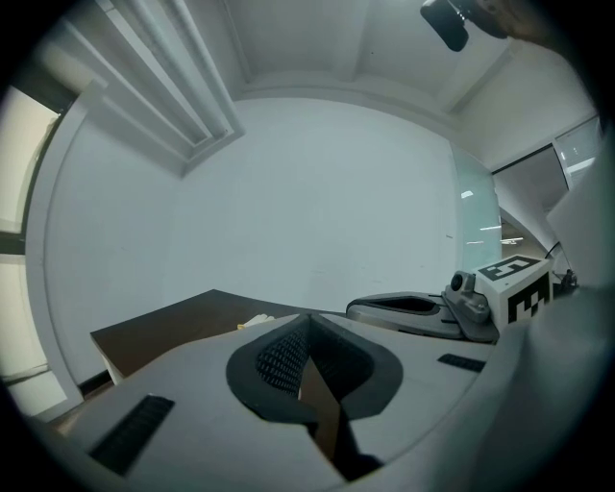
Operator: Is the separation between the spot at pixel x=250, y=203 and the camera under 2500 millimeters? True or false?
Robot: True.
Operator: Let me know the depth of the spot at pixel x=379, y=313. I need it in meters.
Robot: Approx. 0.115 meters.
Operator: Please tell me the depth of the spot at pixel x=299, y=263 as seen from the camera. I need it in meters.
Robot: Approx. 1.004 meters.
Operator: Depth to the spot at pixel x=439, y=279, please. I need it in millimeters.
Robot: Approx. 1004 millimeters.
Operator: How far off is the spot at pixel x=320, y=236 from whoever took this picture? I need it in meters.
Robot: Approx. 1.015 meters.
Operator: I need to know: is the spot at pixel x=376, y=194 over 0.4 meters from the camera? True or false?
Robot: True.
